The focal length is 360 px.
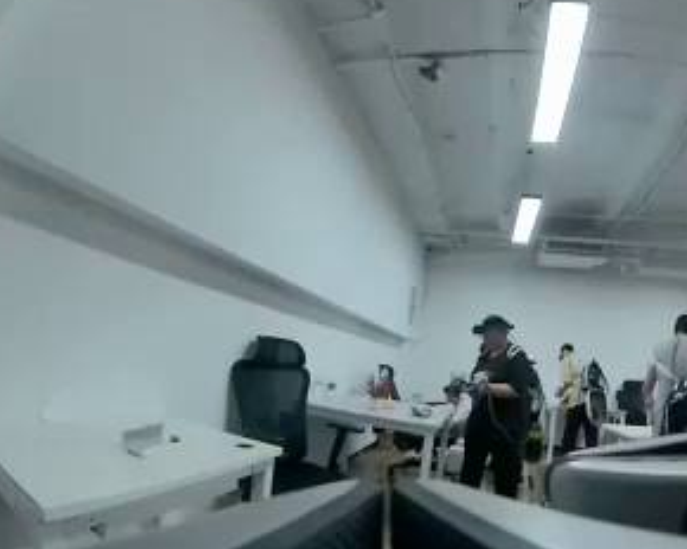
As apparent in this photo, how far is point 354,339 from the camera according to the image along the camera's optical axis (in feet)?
10.861

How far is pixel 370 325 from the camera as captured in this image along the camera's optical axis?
138.92 inches

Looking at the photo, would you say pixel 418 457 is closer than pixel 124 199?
No

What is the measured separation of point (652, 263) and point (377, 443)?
4675mm

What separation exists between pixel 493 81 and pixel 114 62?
2.561 meters

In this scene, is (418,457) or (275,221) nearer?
(275,221)

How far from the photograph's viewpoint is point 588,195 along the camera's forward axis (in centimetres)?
367.6

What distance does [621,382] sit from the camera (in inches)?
155.86

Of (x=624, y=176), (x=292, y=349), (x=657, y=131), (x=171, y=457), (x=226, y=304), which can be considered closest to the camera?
(x=171, y=457)

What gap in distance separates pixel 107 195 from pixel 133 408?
2.584 feet

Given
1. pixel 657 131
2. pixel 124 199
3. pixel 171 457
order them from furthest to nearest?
1. pixel 657 131
2. pixel 124 199
3. pixel 171 457

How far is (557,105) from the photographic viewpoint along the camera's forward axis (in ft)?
6.577

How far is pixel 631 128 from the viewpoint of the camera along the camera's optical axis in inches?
100.16

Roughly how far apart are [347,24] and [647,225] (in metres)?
4.680

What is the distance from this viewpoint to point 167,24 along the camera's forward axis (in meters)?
1.116

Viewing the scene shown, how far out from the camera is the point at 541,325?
4.608m

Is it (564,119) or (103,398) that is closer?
(103,398)

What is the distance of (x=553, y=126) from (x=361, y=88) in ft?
4.842

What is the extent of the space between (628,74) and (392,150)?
7.142ft

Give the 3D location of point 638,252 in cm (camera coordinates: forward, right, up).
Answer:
(410.2, 418.8, 40.3)

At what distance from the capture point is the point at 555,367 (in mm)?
4363

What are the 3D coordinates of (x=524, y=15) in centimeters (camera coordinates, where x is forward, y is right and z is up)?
(178.5, 105.9, 163.9)

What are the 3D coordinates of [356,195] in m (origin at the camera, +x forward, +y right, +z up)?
(2.847, 0.098, 0.640)
